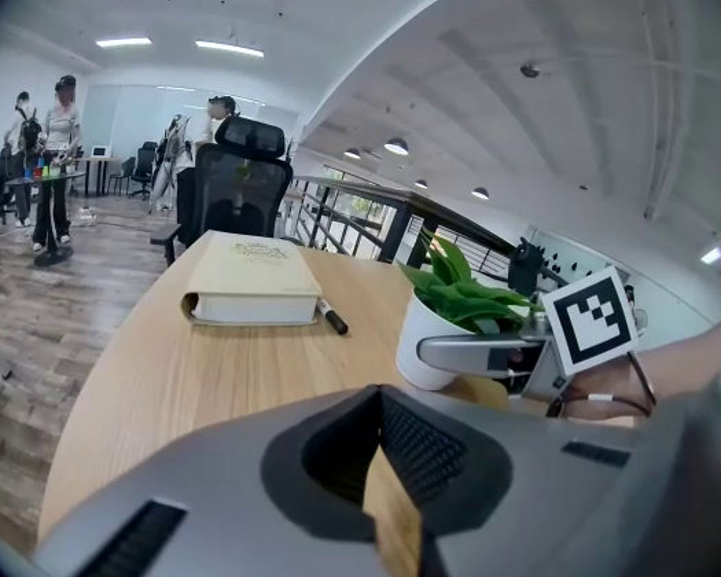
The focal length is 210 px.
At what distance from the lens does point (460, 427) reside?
0.060 metres

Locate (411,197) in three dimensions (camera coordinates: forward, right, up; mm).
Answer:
(683, 179, 327)

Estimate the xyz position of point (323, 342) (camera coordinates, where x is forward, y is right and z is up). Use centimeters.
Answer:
(24.7, -4.6, -6.6)

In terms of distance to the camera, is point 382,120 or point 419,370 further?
point 382,120

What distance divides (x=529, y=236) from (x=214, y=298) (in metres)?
6.877

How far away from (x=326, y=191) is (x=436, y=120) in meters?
4.148

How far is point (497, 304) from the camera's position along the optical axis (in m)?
0.172

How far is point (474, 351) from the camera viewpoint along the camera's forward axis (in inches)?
6.19

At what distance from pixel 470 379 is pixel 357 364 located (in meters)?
0.162

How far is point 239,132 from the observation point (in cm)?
79.5

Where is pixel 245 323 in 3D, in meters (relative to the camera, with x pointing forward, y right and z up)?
(0.225, -0.135, -0.041)

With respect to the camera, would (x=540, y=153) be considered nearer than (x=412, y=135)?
Yes

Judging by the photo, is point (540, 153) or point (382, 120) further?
point (382, 120)

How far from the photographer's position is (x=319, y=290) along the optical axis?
0.260 metres

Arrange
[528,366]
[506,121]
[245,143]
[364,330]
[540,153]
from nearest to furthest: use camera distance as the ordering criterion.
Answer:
[528,366], [364,330], [245,143], [506,121], [540,153]

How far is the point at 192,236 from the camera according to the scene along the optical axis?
0.883m

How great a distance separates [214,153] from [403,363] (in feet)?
3.968

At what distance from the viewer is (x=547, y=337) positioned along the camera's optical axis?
0.124m

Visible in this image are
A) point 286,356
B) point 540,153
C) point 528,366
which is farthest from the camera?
point 540,153

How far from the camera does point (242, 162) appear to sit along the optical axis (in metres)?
0.881

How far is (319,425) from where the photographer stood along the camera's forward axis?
6.6 centimetres

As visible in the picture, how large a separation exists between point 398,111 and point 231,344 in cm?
569.9

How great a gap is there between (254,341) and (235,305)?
0.044 meters
